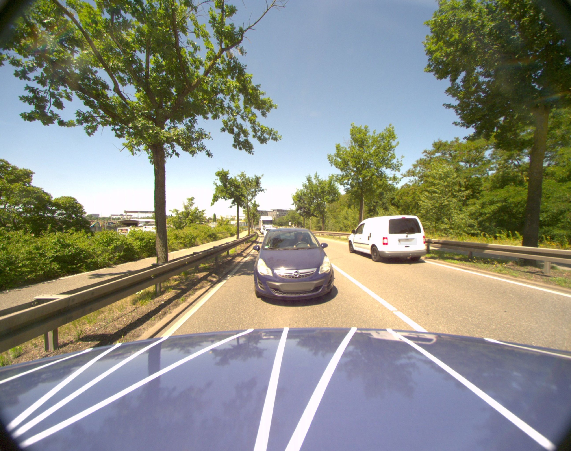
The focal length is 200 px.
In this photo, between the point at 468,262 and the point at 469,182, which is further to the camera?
the point at 469,182

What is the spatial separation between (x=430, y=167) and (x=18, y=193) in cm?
3120

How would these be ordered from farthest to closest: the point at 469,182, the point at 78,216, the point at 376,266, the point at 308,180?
the point at 308,180
the point at 469,182
the point at 78,216
the point at 376,266

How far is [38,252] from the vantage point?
5.50 m

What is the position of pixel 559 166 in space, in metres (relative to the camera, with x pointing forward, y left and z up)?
(12.87, -17.55, 3.91)

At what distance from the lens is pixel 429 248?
19.8 ft

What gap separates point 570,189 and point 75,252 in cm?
2351

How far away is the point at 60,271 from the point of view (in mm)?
5821

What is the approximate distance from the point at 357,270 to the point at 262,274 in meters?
4.48

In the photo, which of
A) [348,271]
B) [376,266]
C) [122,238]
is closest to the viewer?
[348,271]

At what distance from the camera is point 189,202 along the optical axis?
22.8m

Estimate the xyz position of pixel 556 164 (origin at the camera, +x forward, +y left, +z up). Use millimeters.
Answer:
(13199, -17756, 4179)

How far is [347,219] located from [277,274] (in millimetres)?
38183

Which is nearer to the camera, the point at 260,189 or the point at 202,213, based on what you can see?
the point at 202,213

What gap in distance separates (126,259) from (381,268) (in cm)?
1008

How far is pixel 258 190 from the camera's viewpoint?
28019 mm

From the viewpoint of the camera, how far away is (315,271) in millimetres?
3834

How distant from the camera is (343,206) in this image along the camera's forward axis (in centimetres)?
4739

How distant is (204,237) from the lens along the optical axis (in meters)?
17.7

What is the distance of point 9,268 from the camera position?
4.76m

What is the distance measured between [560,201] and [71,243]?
2273 centimetres

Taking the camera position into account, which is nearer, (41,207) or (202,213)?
(41,207)

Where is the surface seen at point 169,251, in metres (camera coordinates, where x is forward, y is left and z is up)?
(11.58, 6.74, -1.37)
